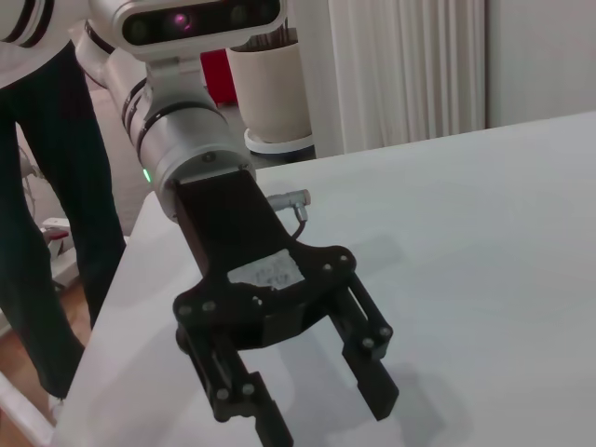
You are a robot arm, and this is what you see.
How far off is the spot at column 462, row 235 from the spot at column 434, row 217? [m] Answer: Straight line: 0.037 m.
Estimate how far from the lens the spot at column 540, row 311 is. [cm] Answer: The spot at column 540, row 311 sits about 38.0 cm away.
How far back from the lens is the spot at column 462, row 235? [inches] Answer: It's roughly 18.6 in from the lens.
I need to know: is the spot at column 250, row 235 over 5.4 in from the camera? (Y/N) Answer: Y
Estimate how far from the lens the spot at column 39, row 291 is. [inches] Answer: The camera is 46.6 in from the spot at column 39, row 291.
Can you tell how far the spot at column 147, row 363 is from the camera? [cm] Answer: It's about 40.5 cm away.
